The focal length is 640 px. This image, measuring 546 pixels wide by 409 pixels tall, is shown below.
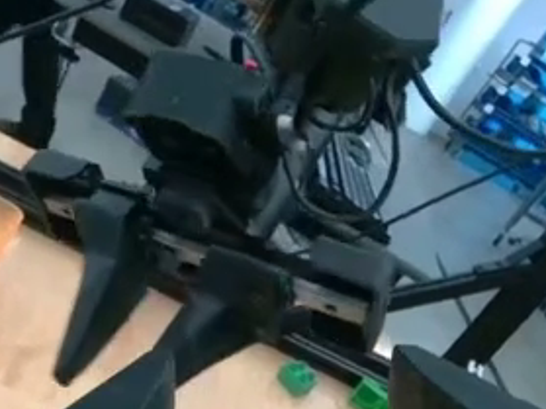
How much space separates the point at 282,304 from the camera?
0.264 meters

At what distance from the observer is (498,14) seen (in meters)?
5.454

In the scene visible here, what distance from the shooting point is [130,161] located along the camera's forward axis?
10.044 ft

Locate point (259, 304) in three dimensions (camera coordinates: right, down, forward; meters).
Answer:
(-0.006, 0.042, 0.261)

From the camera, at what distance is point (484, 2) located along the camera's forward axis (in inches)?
215.08

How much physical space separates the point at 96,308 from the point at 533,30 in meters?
5.771

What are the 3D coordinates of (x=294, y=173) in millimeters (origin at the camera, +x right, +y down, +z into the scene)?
(9, -14, 300)

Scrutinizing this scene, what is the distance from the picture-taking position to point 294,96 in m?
0.296

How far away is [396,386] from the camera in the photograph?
0.102 m

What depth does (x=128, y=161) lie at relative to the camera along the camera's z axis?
3046 mm

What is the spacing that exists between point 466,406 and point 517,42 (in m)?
5.873

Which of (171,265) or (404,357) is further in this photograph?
(171,265)

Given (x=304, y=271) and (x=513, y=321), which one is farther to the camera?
(x=513, y=321)

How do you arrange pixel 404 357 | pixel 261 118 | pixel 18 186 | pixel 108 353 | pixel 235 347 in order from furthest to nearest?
1. pixel 18 186
2. pixel 108 353
3. pixel 235 347
4. pixel 261 118
5. pixel 404 357

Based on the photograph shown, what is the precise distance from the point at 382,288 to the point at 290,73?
0.353 ft

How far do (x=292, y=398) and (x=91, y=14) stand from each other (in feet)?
2.280

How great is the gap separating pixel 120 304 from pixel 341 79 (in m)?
0.138

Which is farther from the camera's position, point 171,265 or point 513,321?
point 513,321

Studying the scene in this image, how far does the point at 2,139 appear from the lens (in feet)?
2.622

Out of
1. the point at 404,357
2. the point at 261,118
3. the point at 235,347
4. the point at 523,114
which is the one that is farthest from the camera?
the point at 523,114

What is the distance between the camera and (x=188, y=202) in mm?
280

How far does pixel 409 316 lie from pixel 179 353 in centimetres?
328.8

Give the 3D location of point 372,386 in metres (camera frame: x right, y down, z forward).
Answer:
(0.115, 0.213, 0.737)
